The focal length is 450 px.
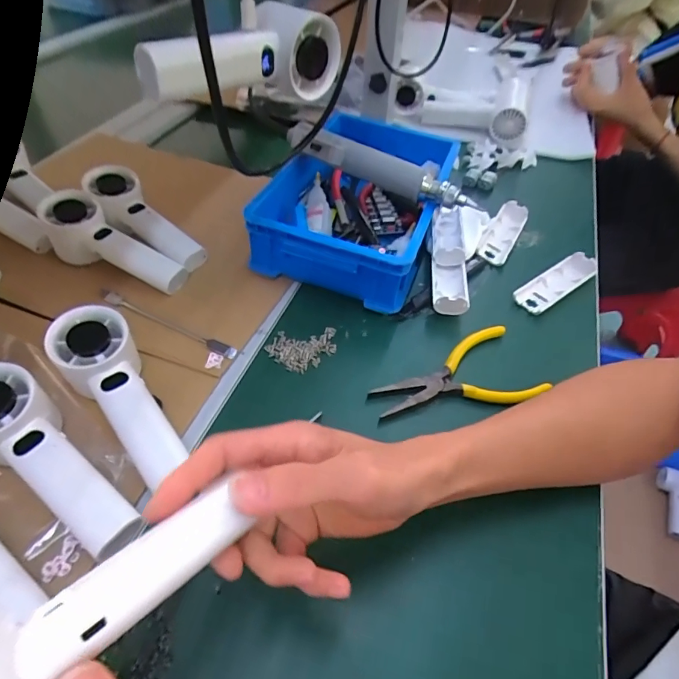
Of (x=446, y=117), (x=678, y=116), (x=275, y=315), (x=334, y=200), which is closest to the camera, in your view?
(x=275, y=315)

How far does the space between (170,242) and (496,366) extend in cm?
35.8

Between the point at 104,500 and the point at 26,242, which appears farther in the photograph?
the point at 26,242

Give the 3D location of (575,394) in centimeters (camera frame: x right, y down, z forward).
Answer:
(16.5, 3.8, 31.7)

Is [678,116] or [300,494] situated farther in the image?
[678,116]

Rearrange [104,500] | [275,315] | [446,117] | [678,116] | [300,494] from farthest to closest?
[678,116]
[446,117]
[275,315]
[104,500]
[300,494]

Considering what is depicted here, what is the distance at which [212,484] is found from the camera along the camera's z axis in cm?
22.3

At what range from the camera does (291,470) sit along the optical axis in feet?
0.72

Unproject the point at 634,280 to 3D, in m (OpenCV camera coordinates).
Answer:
(0.593, -0.118, 0.914)

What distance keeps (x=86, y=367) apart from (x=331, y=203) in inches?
12.27

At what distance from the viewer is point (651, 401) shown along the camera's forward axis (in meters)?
0.31

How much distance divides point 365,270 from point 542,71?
793 millimetres

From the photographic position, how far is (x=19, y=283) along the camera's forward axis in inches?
18.22

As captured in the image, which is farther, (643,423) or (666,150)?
(666,150)

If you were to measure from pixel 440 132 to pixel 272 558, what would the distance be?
0.71m

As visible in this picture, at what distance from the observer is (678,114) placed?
0.84 metres

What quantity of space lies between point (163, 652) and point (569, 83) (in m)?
0.98

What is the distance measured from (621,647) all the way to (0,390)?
575mm

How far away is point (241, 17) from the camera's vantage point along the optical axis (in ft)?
1.04

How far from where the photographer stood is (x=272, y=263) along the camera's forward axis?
0.45 meters

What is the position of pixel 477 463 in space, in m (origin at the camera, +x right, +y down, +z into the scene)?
(0.083, 0.075, 0.276)

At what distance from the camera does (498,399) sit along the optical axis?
38.5cm

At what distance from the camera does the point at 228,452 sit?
0.756 ft
